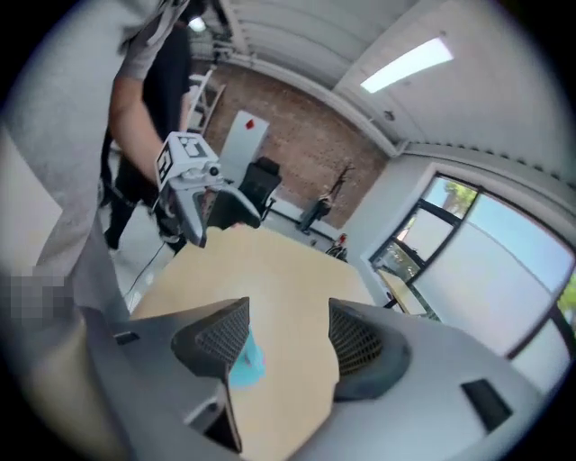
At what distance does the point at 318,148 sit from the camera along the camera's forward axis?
8.077 ft

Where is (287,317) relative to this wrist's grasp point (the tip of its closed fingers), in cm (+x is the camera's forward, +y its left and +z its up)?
(30.5, -0.7, -22.5)

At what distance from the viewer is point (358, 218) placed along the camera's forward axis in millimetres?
2931

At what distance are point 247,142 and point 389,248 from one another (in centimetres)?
319.3

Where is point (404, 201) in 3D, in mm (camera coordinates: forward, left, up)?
(1957, -2090, 586)

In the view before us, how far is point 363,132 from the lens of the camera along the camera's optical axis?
2258 millimetres

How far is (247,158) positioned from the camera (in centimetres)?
201.0

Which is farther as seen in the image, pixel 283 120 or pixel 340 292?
pixel 283 120

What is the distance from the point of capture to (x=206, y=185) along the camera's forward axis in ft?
0.651

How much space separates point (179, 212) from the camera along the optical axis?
148 millimetres

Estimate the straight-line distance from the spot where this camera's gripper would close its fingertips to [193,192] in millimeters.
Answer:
185

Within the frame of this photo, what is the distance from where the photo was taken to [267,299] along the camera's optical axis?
0.437 metres

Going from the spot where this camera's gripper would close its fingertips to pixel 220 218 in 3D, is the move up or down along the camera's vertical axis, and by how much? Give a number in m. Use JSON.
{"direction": "up", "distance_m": 0.083}

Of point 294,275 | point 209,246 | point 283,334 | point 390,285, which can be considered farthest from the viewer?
point 390,285

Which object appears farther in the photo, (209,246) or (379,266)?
(379,266)

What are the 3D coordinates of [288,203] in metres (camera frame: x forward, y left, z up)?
(3.046, -0.020, 0.704)

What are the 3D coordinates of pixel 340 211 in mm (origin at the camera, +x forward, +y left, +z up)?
(3160, -1292, 555)

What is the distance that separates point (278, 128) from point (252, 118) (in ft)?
2.373

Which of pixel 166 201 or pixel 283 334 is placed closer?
pixel 166 201

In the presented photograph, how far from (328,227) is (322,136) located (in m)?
2.087

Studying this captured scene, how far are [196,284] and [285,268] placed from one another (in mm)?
367

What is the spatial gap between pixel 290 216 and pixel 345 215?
1.369 meters

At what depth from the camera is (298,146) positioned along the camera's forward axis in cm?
244.4

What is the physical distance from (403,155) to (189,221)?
3.651 metres

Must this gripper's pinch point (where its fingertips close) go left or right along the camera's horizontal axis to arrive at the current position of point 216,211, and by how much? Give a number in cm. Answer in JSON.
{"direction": "left", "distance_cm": 12.6}

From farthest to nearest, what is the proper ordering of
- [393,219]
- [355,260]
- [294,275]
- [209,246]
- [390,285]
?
1. [355,260]
2. [393,219]
3. [390,285]
4. [294,275]
5. [209,246]

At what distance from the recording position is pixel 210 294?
35.2cm
